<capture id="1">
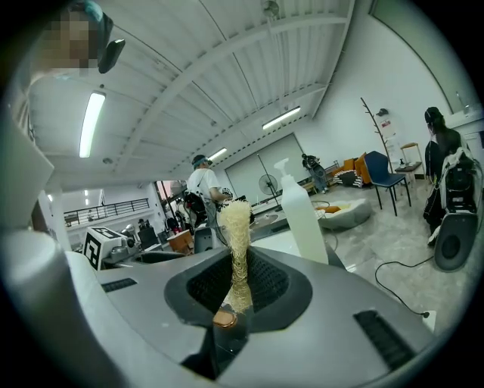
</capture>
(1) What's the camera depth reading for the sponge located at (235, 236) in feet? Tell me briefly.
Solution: 0.3 feet from the camera.
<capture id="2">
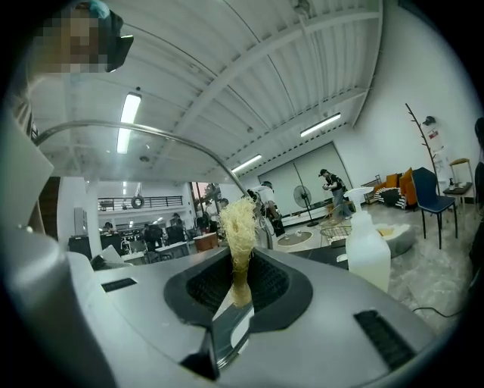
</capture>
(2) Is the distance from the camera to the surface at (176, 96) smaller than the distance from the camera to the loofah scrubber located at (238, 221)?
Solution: Nope.
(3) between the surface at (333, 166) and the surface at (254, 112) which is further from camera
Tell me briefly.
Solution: Farther: the surface at (333, 166)
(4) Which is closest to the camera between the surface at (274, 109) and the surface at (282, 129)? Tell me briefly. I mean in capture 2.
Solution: The surface at (274, 109), it seems.
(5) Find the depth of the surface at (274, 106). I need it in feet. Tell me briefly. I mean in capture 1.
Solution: Close to 8.6 feet.
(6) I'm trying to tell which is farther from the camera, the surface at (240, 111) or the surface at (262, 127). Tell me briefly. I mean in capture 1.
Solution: The surface at (262, 127) is more distant.
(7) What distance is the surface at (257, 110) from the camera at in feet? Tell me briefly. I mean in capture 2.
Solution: Depth: 7.0 feet.
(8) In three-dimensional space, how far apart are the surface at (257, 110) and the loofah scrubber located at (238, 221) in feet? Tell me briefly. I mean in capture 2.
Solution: Looks like 8.8 feet.
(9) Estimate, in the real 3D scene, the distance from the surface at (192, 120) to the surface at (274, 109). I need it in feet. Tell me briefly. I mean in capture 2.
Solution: Approximately 5.8 feet.
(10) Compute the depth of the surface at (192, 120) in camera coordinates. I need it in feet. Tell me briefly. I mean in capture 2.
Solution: Estimated at 5.7 feet.
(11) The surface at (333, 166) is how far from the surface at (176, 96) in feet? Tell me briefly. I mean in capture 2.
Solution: Around 16.5 feet, point to point.
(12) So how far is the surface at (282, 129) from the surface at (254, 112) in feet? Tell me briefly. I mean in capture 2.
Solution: Straight line: 3.4 feet.
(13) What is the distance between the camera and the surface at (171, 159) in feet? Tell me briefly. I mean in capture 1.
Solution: Estimated at 10.5 feet.
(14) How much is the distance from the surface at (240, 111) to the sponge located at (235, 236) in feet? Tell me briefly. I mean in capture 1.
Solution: ~10.6 feet
